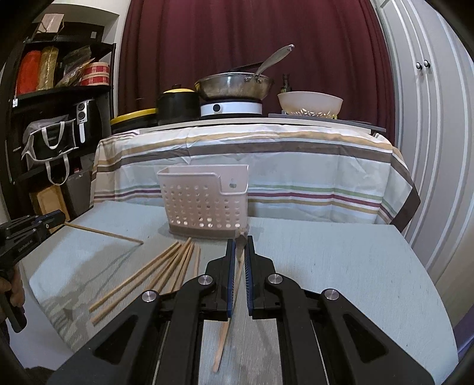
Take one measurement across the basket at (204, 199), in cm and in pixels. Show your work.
Real size ≈ 15.7 cm
Edges: (202, 165), (203, 237)
Size in the image = √((203 - 202)² + (237 - 165)²) = 72 px
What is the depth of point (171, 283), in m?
0.262
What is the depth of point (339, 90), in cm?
75.4
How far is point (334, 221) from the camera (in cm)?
50.3
